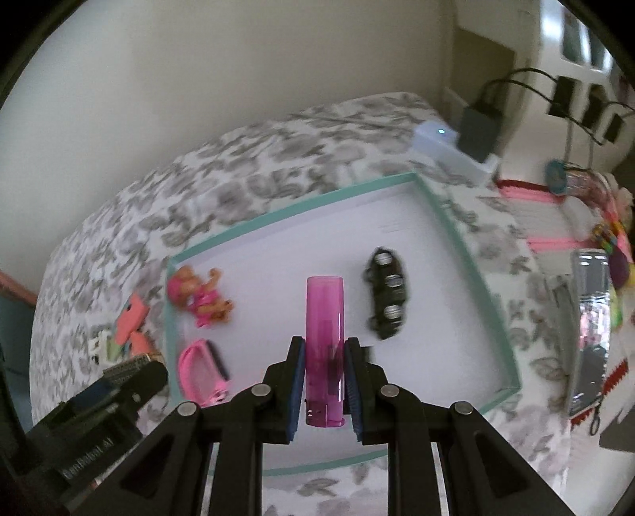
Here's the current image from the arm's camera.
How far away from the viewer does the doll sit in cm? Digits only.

21.4

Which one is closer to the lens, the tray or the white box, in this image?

tray

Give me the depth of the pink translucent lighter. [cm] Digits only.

11.8

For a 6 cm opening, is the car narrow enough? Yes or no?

yes

